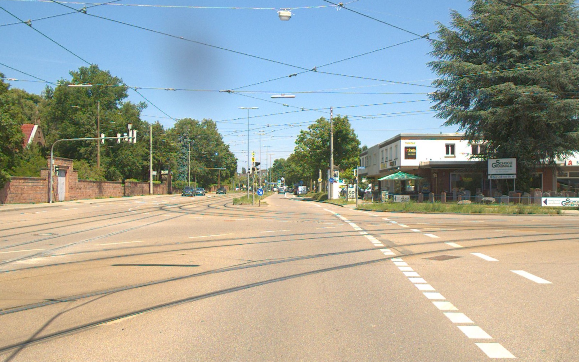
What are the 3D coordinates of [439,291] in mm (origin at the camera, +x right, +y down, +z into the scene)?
(2283, 1609, 8822)

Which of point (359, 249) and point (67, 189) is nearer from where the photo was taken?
point (359, 249)

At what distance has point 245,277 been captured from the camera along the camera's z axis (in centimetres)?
1014

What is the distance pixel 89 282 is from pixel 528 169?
46.7 metres

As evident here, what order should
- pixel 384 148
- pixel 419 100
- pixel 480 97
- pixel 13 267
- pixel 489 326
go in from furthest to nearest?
pixel 384 148
pixel 480 97
pixel 419 100
pixel 13 267
pixel 489 326

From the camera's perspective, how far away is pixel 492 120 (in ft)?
151

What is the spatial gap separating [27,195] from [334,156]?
40.8 metres

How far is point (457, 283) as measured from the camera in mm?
9465

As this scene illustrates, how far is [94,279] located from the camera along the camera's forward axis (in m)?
9.78

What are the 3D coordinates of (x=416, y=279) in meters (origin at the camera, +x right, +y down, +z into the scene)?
(2.16, 1.60, 9.84)

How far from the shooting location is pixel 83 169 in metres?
67.2

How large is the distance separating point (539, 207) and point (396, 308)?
3771 centimetres

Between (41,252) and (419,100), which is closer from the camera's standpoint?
(41,252)

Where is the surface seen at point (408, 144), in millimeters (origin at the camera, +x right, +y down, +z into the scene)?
(12763, -3690, 61910)

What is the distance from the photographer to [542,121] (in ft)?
147

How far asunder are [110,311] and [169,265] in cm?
438

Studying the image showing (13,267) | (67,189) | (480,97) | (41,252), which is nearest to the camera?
(13,267)

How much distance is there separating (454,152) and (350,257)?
51846mm

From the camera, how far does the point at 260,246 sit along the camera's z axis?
606 inches

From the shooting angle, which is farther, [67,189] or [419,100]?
[67,189]

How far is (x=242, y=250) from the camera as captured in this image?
14344mm

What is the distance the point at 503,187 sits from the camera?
49.9 meters

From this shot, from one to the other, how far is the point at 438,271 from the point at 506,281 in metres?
1.46
